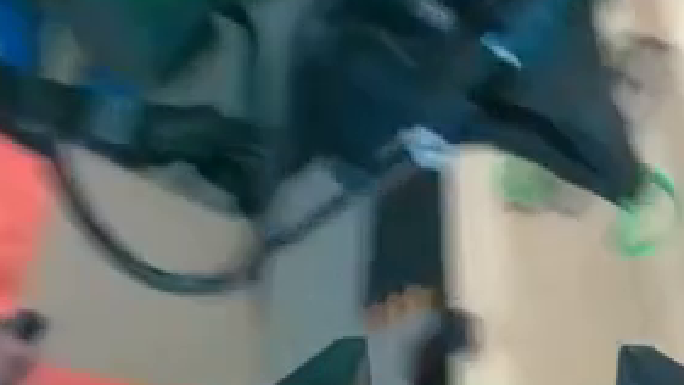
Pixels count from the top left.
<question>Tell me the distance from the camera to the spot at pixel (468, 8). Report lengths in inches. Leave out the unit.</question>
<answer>9.6</answer>
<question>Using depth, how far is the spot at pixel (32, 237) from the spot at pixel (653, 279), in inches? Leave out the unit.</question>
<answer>83.1</answer>
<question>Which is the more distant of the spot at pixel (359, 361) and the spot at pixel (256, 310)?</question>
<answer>spot at pixel (256, 310)</answer>
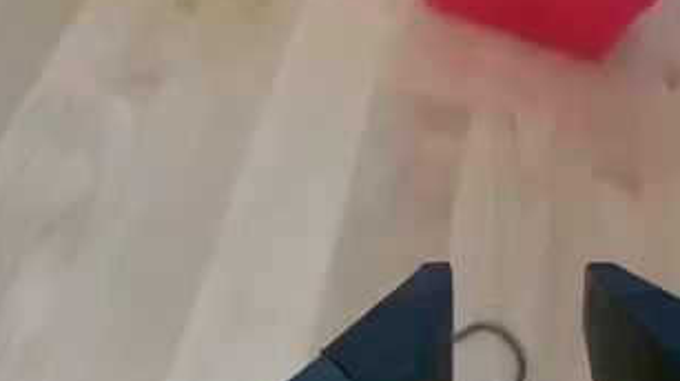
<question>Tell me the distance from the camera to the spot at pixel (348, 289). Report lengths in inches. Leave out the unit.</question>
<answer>11.7</answer>
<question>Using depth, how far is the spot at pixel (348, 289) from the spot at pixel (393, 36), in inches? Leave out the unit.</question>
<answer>5.7</answer>
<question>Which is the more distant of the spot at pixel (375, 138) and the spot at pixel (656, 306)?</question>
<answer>spot at pixel (375, 138)</answer>
